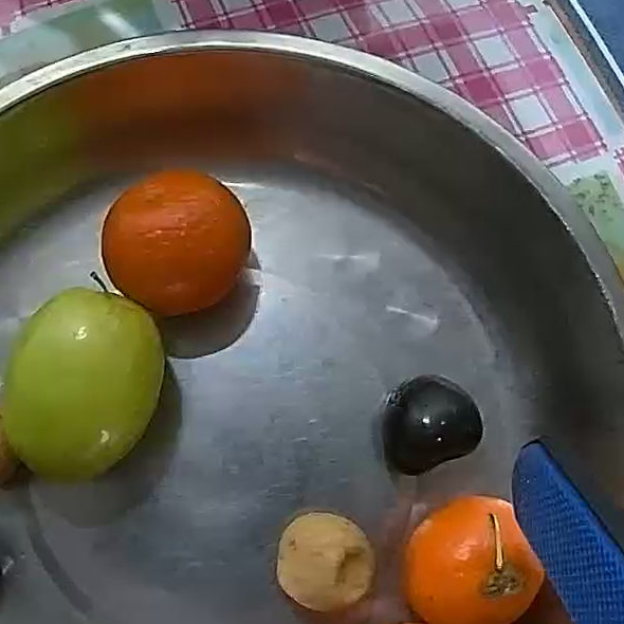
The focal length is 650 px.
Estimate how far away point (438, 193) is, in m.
0.180
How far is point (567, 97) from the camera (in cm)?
20.4
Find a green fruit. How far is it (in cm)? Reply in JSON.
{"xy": [85, 370], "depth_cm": 14.7}
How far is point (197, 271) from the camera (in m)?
0.164
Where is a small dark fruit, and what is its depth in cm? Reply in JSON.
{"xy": [432, 423], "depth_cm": 15.5}
